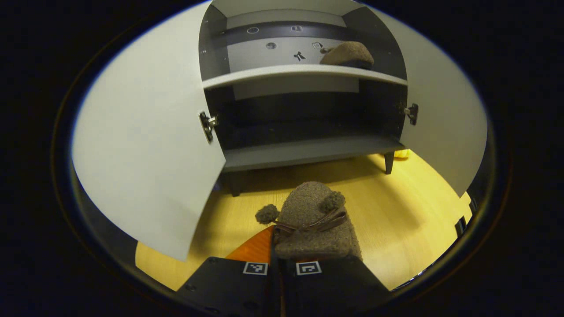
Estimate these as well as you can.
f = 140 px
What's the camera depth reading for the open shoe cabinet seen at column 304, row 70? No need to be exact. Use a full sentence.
The open shoe cabinet seen at column 304, row 70 is at a depth of 20 centimetres.

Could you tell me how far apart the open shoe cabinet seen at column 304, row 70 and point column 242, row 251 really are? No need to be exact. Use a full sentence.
From the open shoe cabinet seen at column 304, row 70 to point column 242, row 251 it is 29 centimetres.

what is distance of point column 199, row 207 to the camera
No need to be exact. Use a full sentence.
In this image, the depth of point column 199, row 207 is roughly 18 centimetres.

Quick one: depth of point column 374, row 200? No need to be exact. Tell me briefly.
Point column 374, row 200 sits 29 centimetres from the camera.

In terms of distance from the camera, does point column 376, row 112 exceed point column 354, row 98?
Nope.

